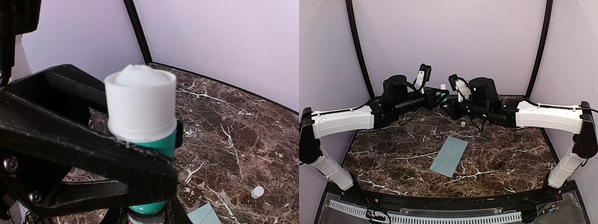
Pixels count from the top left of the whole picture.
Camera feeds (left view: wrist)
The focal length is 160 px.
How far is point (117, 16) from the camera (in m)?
0.604
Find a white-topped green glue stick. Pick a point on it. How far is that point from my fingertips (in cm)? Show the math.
Where the fingertips would meet: at (145, 193), depth ≈ 9.4 cm
White-topped green glue stick: at (140, 111), depth ≈ 4.7 cm
Ahead = object depth - fingertip depth = 4.7 - 9.4 = -4.7 cm
Right of the fingertips ≈ -0.2 cm
Down from the fingertips ≈ -5.2 cm
Total distance = √(ahead² + right² + down²) = √((-4.7)² + (-0.2)² + (-5.2)²) = 7.0 cm
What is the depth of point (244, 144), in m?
0.351
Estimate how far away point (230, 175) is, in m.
0.314
